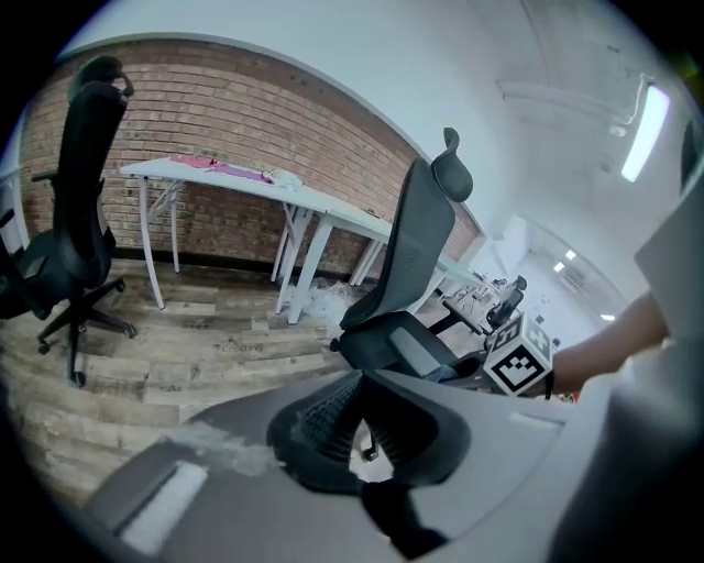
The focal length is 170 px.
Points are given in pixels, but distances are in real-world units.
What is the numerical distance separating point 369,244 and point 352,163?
2.403ft

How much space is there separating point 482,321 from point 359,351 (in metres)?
3.658

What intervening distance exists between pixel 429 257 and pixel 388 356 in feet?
1.379

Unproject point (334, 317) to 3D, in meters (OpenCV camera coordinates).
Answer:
(-0.175, 0.203, 1.207)

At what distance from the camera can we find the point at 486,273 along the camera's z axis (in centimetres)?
214.3

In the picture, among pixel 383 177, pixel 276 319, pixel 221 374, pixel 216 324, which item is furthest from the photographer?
pixel 383 177

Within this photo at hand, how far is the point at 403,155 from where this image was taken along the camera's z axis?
1105 millimetres

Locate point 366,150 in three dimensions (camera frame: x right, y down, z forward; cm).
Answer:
(5.8, -100.6, 98.1)

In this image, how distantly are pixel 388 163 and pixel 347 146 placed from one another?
37.6cm

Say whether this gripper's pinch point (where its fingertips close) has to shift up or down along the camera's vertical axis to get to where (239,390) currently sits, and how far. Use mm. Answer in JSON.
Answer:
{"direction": "down", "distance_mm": 396}

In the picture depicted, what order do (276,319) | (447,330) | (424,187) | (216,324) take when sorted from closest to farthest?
(424,187)
(216,324)
(276,319)
(447,330)

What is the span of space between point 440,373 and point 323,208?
0.656 metres

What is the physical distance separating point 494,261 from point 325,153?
4.060 meters

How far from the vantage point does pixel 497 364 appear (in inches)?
6.13

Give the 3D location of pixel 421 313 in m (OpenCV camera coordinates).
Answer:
(0.820, 0.313, 2.065)

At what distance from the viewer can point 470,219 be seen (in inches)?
81.82

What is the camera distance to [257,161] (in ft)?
2.470

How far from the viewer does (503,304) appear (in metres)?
2.055

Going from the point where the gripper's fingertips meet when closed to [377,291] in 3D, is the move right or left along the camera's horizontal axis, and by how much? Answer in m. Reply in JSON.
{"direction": "right", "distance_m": 0.050}

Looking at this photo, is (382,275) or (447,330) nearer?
(382,275)

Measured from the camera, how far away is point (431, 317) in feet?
6.983

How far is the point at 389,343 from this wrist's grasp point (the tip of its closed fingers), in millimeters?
254

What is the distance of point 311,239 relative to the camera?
4.194 ft

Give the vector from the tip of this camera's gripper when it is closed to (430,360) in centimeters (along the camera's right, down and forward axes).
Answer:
(15.3, 10.4, 22.9)

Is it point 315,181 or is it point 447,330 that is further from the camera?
point 447,330

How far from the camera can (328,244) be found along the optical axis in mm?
1386

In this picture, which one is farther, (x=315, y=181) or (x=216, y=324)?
(x=315, y=181)
